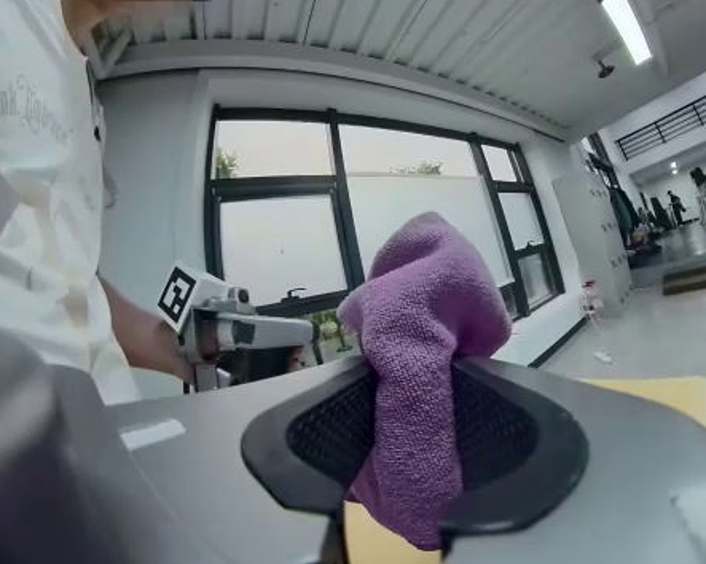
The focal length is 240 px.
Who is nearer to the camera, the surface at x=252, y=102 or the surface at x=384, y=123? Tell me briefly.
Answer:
The surface at x=252, y=102, I think.
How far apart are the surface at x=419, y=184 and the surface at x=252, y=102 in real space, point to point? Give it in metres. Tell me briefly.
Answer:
Straight line: 1.58 metres.
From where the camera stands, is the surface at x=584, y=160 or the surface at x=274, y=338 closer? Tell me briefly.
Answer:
the surface at x=274, y=338
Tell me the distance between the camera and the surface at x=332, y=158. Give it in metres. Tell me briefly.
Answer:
Maybe 1.75 metres.
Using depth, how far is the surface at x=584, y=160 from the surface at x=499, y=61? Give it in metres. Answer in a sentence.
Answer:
It's about 3.15 metres.
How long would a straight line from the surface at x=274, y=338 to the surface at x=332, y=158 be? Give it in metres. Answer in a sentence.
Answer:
It's about 1.81 metres.
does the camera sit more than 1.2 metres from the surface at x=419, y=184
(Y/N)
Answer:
Y
